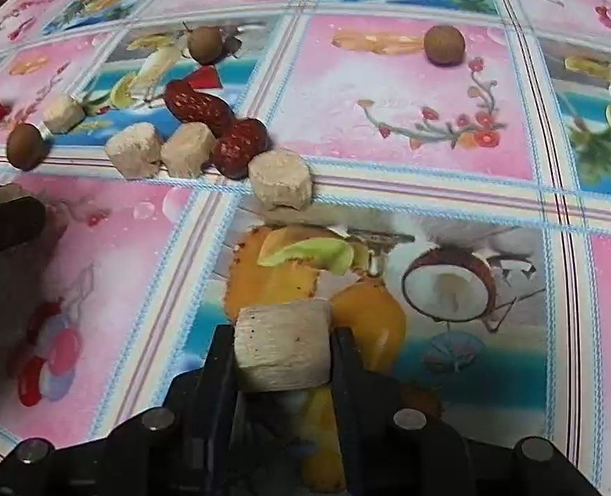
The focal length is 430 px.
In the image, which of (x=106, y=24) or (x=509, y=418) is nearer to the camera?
(x=509, y=418)

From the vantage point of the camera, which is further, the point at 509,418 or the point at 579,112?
the point at 579,112

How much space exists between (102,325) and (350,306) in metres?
0.089

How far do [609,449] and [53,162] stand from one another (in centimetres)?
27.6

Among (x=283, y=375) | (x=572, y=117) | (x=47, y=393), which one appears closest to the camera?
(x=283, y=375)

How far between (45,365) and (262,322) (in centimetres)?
9.3

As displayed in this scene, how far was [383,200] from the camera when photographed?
0.159 metres

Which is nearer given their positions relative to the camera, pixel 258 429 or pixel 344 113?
pixel 258 429

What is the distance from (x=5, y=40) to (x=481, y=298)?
0.490m

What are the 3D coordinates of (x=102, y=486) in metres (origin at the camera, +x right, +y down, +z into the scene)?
(-0.033, 0.040, 0.057)

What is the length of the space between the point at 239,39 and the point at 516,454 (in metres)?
0.250

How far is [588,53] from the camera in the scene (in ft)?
0.653

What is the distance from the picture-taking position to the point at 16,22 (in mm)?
357

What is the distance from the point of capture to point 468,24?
220 millimetres

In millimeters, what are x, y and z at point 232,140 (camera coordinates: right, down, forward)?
(-29, -43, 165)

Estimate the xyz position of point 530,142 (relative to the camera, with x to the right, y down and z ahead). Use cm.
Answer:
(10.0, -4.5, 16.6)

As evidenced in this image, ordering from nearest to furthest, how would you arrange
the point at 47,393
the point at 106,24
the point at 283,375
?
the point at 283,375 < the point at 47,393 < the point at 106,24

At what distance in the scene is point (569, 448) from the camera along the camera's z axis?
10.1cm

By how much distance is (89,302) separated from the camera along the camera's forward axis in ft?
0.486

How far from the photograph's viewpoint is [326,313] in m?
0.113

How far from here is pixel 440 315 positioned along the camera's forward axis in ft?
0.432

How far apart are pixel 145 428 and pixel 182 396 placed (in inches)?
0.60

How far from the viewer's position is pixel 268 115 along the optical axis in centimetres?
19.3
